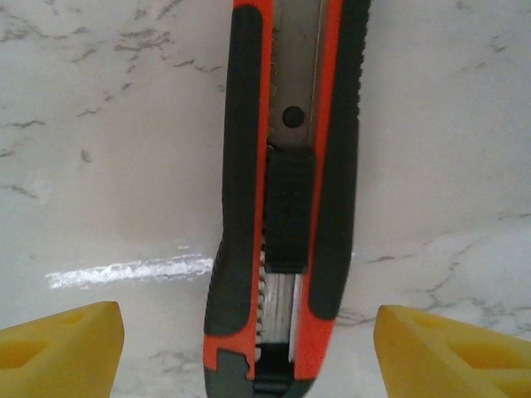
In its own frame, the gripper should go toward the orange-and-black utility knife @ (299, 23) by 1 cm right and 7 cm up.
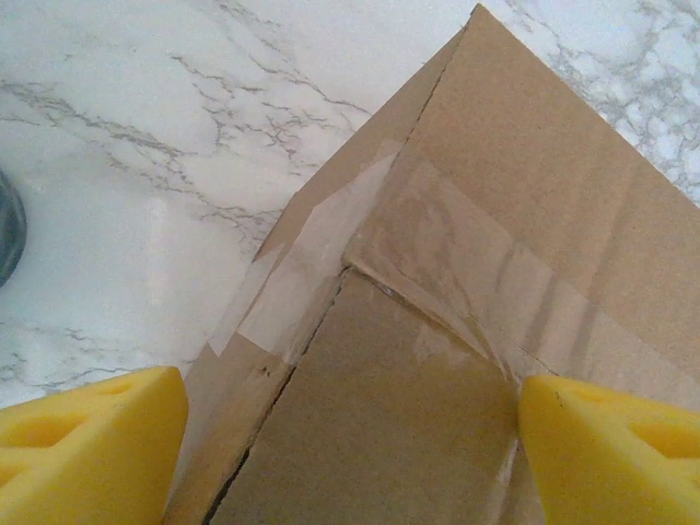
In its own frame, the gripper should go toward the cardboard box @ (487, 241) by 3 cm right and 3 cm up.
